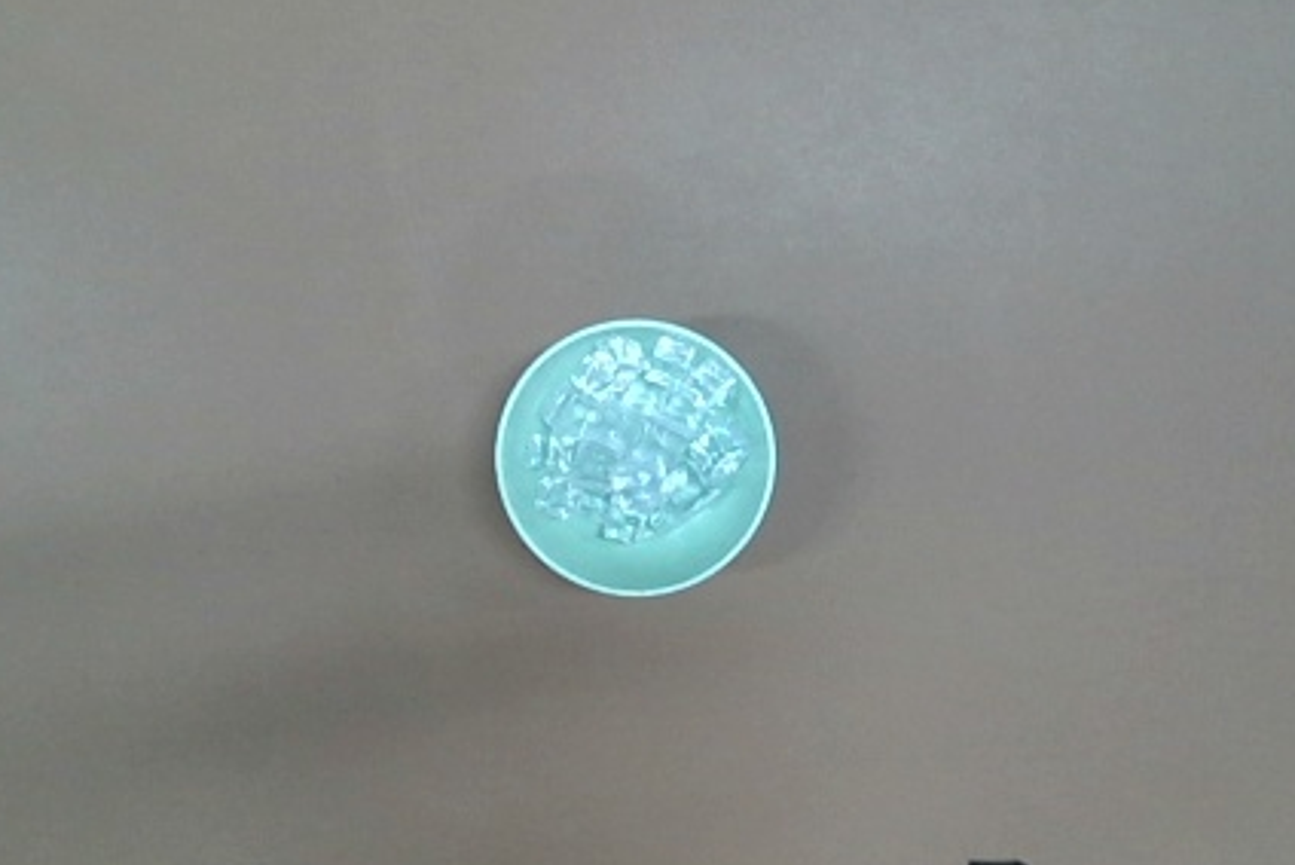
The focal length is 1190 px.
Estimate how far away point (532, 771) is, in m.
0.643
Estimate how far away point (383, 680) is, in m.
0.636
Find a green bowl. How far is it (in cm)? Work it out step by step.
Location: (673, 560)
Edge pixels: (496, 456), (774, 456)
Apparent size = 774 - 496 = 278 px
Actual size ≈ 13.5 cm
Distance from the camera = focal length × actual size / apparent size = 1190 × 13.5 / 278 = 57.8 cm
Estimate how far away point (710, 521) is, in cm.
59.6
